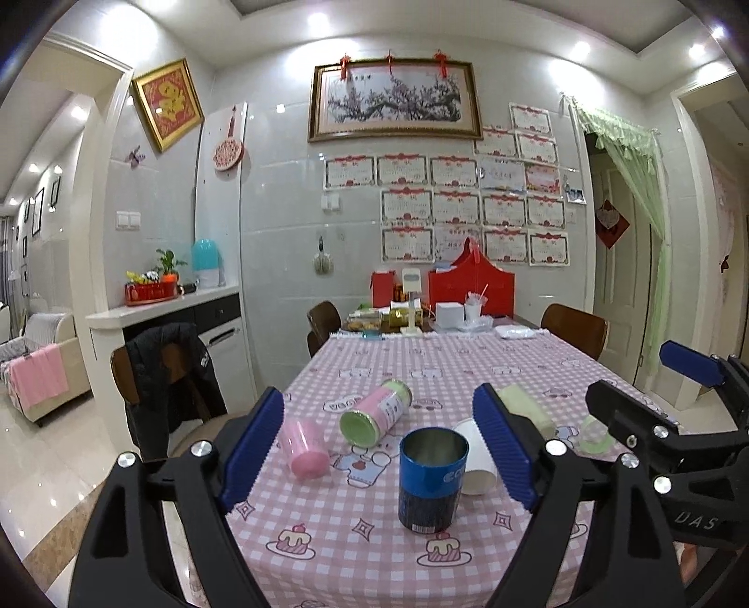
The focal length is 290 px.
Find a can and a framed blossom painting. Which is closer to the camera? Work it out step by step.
Can: at (363, 425), depth ≈ 39.9 cm
Framed blossom painting: at (368, 97), depth ≈ 130.1 cm
Compare the depths: 39.9 < 130.1
Answer: can
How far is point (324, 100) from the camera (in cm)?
132.0
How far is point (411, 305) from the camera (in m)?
1.02
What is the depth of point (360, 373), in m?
0.69
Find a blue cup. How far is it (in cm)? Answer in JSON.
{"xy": [433, 452], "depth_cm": 27.4}
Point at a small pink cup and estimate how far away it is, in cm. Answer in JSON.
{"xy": [300, 437], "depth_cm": 34.9}
